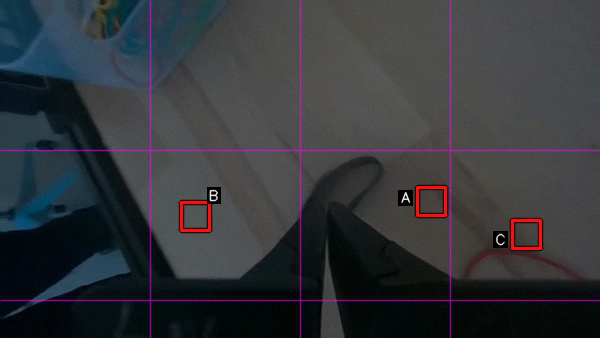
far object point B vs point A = point B
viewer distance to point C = 138 mm
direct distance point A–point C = 42 mm
